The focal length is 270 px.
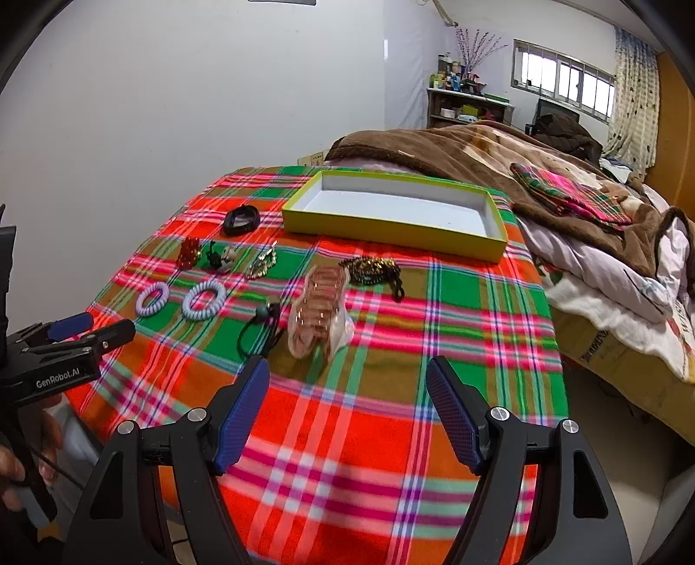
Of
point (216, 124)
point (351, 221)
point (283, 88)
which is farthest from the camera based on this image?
point (283, 88)

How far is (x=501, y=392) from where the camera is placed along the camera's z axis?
17.4cm

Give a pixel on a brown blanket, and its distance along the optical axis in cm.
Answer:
(478, 152), 68.0 cm

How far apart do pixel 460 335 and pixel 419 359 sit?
0.153 ft

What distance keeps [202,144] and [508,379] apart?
44.53 inches

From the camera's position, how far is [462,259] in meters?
0.288

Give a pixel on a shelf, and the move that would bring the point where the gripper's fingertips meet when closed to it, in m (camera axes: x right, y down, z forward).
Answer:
(464, 108), offset (1.058, -1.663, 1.658)

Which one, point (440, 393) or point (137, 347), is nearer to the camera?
point (440, 393)

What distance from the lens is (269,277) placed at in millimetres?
281

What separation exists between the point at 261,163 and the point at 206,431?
4.065 feet

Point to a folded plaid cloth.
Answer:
(573, 195)

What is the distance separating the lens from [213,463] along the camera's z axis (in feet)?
0.188

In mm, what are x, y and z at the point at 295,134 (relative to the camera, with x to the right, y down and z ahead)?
(-247, -772, 1132)

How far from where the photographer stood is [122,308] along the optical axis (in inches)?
9.86

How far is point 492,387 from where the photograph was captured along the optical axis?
0.585 ft

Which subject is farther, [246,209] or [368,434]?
[246,209]

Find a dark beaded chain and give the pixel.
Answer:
(373, 267)

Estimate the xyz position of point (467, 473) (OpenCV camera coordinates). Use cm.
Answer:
(8.1, 12.0, 13.4)

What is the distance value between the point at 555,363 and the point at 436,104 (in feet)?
8.305

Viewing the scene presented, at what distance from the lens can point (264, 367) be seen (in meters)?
0.109

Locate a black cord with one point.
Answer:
[263, 311]

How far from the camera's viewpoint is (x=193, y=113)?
2.318ft

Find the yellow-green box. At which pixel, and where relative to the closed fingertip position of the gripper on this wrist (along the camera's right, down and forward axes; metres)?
(391,234), offset (0.051, -0.102, 0.170)
